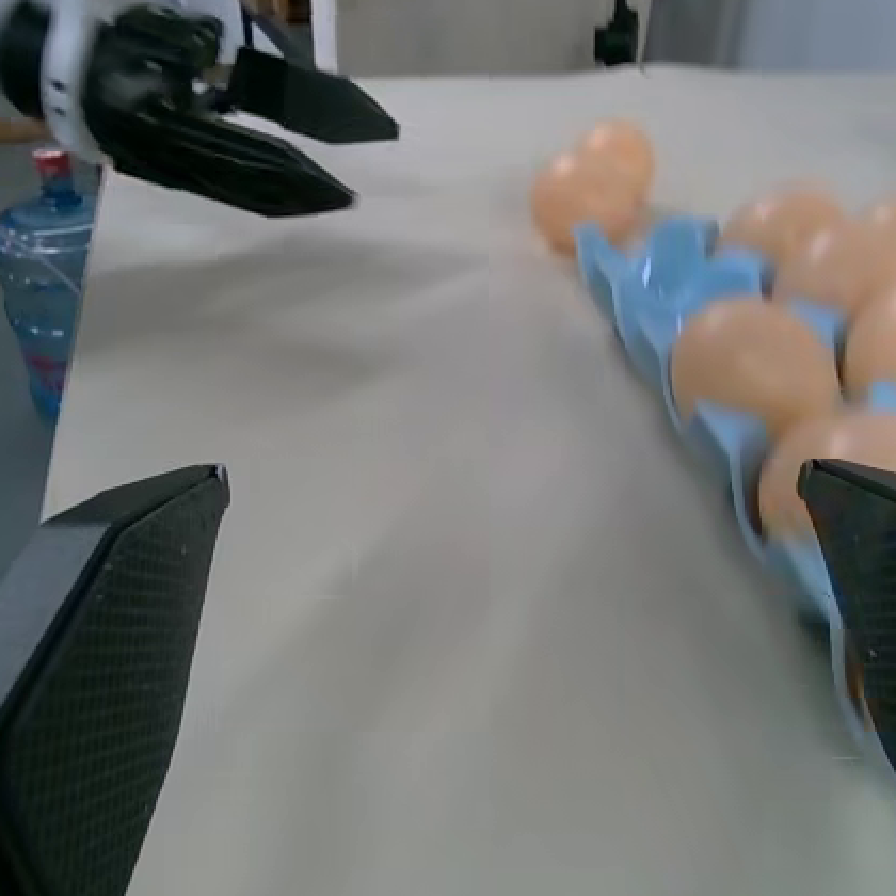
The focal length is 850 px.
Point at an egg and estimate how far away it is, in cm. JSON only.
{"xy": [747, 355], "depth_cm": 22.2}
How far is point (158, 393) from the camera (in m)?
0.28
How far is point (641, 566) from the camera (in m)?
0.22
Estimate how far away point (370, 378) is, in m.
0.29
